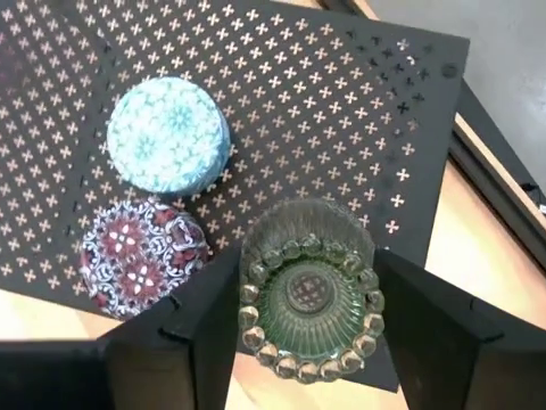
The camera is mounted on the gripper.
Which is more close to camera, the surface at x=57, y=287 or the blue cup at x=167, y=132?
When the surface at x=57, y=287 and the blue cup at x=167, y=132 are compared by distance to the camera, the closer is the blue cup at x=167, y=132.

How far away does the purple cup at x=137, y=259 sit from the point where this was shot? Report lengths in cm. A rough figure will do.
The picture puts the purple cup at x=137, y=259 at a depth of 19 centimeters.

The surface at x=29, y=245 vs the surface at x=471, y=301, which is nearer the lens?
Of the surface at x=29, y=245 and the surface at x=471, y=301, the lower depth value goes to the surface at x=471, y=301.

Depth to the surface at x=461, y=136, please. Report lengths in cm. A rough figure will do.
The range from the camera to the surface at x=461, y=136 is 34 centimeters.

